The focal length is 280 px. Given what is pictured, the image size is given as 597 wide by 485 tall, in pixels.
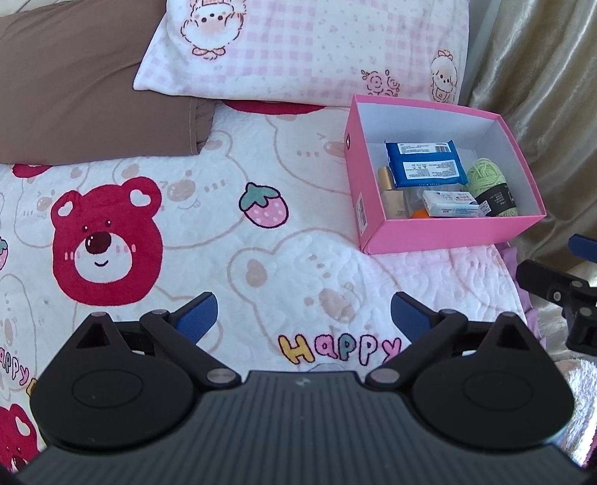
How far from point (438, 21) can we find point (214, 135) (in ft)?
1.690

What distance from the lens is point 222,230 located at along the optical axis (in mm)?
384

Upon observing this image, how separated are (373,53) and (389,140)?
174mm

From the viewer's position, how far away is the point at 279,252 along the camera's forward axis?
14.65 inches

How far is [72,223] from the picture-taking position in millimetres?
362

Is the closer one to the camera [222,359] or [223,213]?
[222,359]

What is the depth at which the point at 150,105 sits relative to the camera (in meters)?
0.379

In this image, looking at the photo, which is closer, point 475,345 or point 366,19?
point 475,345

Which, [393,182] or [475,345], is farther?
[393,182]

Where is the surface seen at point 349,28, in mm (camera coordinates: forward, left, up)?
(397, -85, 359)

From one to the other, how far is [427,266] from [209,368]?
1.220 ft

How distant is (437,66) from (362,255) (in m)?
0.433

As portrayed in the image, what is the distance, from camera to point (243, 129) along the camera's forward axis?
457mm

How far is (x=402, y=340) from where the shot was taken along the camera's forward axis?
1.053 feet

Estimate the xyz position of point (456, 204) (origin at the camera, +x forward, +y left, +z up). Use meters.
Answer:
(0.339, -0.213, 0.035)

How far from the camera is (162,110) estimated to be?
0.390 metres

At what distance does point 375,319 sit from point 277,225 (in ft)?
0.604

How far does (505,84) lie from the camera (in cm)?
53.2

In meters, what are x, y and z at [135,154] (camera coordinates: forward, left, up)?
(0.415, 0.291, 0.133)

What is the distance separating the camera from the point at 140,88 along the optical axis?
1.172ft

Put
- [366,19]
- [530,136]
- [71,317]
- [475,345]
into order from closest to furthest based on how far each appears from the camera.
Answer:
[475,345] < [71,317] < [366,19] < [530,136]

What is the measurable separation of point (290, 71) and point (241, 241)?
0.953 feet

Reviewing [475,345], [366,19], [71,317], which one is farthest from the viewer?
[366,19]
